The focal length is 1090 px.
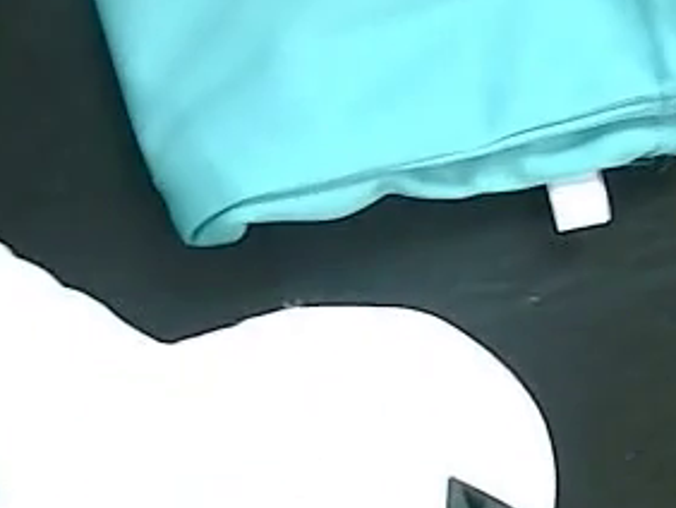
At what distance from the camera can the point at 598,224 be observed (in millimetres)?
312

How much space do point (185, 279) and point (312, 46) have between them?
7.3cm

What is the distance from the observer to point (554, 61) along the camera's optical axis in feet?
0.938

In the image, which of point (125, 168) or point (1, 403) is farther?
point (125, 168)

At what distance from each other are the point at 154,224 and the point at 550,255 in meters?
0.112

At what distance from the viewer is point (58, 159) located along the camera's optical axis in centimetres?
31.2

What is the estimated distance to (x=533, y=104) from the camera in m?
0.286

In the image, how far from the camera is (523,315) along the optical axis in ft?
1.014

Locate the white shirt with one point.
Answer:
(188, 492)

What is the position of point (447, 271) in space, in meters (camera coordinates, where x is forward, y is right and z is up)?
(0.310, 0.031, -0.005)

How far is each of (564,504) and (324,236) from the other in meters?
0.103

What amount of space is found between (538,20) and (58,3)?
0.132 metres

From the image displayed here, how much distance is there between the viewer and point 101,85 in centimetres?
31.4

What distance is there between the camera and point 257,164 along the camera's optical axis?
280 mm

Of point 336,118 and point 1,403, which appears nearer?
point 1,403

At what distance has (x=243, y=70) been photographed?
0.288 meters

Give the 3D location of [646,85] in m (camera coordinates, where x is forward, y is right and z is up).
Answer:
(0.282, 0.081, 0.044)
